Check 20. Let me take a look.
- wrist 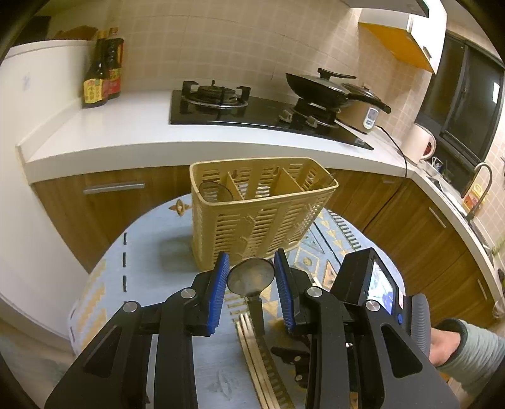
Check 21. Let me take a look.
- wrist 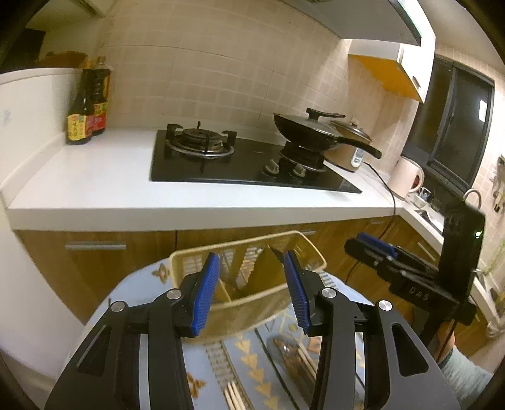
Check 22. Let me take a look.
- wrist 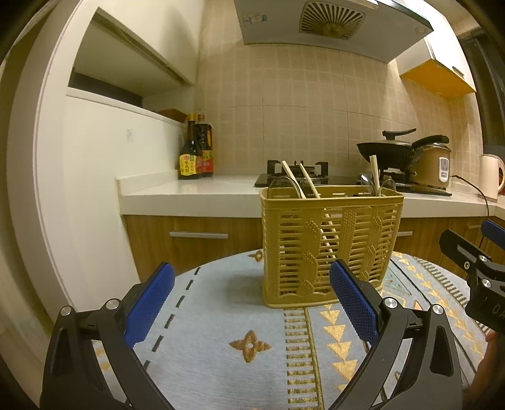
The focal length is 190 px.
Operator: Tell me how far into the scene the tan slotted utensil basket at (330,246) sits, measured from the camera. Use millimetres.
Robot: 204 mm
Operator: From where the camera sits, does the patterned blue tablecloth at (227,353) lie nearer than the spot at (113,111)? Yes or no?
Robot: Yes
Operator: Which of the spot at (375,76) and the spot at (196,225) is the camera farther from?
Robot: The spot at (375,76)
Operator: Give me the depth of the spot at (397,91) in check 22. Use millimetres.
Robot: 772 mm
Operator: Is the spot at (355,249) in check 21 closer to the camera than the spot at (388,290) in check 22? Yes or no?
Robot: Yes
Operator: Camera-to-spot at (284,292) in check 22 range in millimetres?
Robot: 227 mm
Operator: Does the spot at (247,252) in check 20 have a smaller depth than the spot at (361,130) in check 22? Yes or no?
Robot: Yes
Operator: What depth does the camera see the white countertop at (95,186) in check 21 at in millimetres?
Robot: 278 mm
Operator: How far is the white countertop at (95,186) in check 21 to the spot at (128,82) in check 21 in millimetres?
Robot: 565 mm
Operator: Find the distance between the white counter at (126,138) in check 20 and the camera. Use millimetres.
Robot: 282 mm
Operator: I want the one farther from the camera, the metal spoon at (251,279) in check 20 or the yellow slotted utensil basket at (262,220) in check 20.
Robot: The yellow slotted utensil basket
